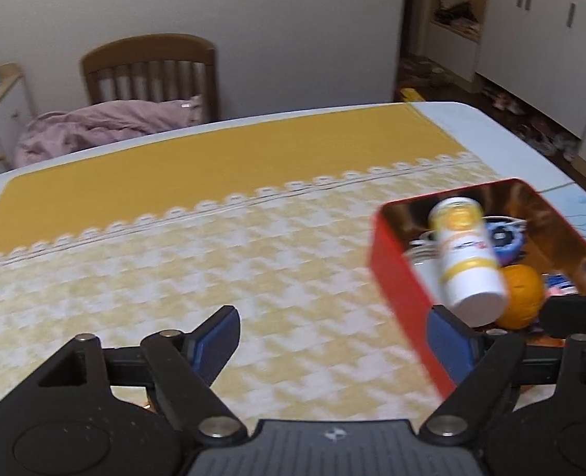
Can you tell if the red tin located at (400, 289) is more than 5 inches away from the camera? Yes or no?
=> Yes
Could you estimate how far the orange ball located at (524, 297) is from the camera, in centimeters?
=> 25.6 centimeters
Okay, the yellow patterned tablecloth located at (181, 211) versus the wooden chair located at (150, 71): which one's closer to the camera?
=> The yellow patterned tablecloth
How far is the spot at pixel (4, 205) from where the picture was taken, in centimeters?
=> 44.3 centimeters
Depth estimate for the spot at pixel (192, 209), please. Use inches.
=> 16.8 inches
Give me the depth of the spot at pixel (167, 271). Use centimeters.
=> 36.0 centimeters
